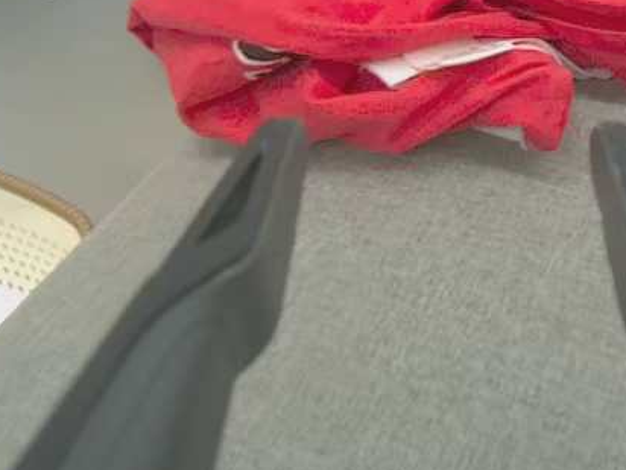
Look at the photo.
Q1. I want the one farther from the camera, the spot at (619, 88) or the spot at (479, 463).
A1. The spot at (619, 88)

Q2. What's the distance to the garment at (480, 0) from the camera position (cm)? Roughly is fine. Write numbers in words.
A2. Twenty-four centimetres

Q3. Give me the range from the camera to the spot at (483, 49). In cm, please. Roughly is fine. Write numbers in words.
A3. Twenty-two centimetres

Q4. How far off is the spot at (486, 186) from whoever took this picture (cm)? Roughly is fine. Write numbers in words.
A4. Twenty-three centimetres

